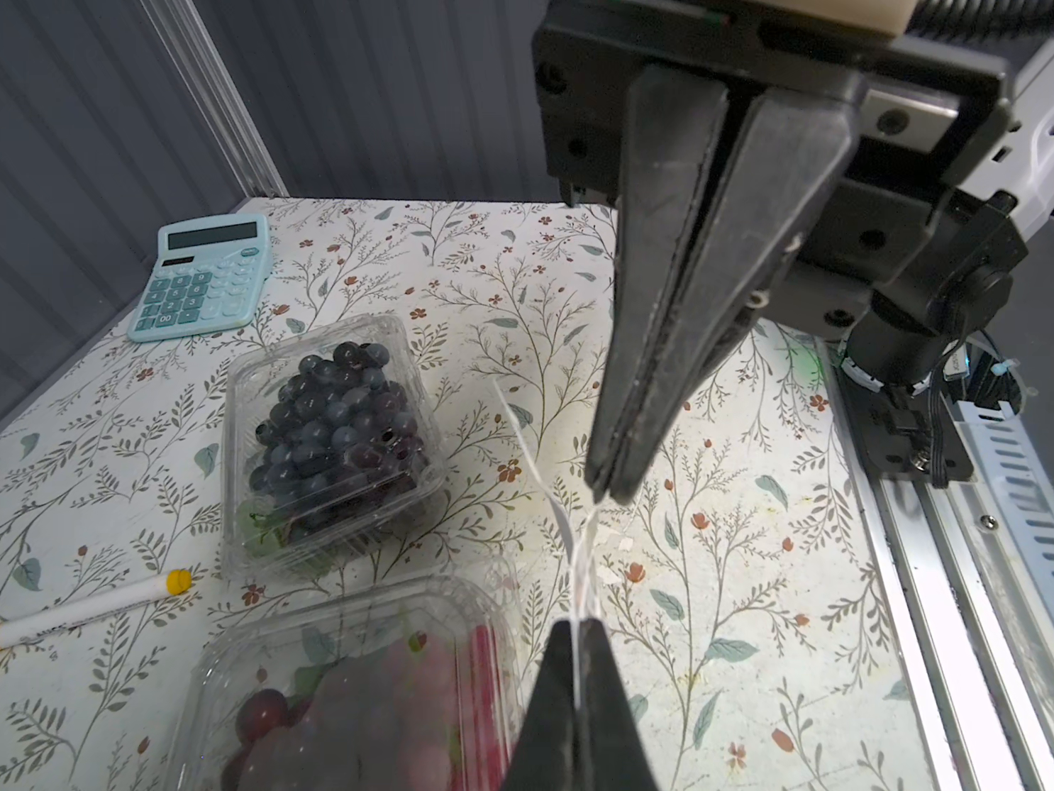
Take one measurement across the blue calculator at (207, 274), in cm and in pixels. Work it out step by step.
Physical size ≈ 12.7 cm
Opposite edges: (148, 283), (270, 266)
Size in the image = √((270 - 148)² + (283 - 266)²) = 123 px
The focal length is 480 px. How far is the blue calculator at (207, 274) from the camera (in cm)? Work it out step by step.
Distance = focal length × physical size / size in the image = 480 × 12.7 / 123 = 49.6 cm
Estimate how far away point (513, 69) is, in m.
0.572
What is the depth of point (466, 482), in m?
0.359
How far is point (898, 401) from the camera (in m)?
0.367
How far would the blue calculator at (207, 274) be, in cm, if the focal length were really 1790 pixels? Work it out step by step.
Distance = focal length × physical size / size in the image = 1790 × 12.7 / 123 = 184.8 cm
